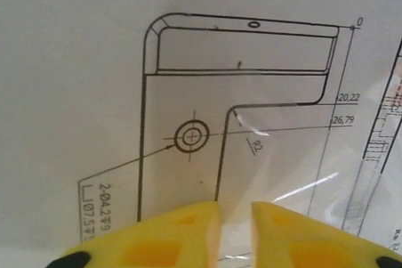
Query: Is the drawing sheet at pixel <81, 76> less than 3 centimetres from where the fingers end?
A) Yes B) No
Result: B
